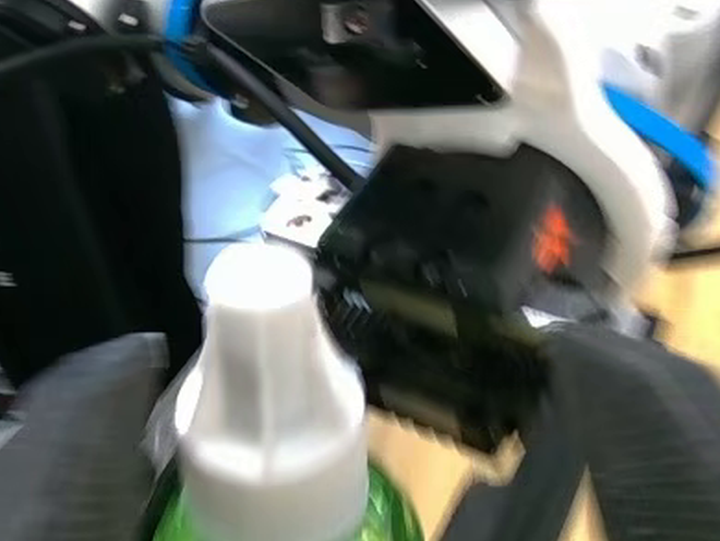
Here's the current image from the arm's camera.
Q: Camera-to-pixel [397, 220] range?
A: ~13 centimeters
Q: How much further from the camera does pixel [407, 346] appear to be than pixel [331, 480]?
A: ~5 centimeters
Q: Of pixel [47, 469] and pixel [130, 10], which lies nearer to the camera?
A: pixel [47, 469]
Q: Which is farther out, pixel [680, 506] or pixel [584, 259]?
A: pixel [584, 259]
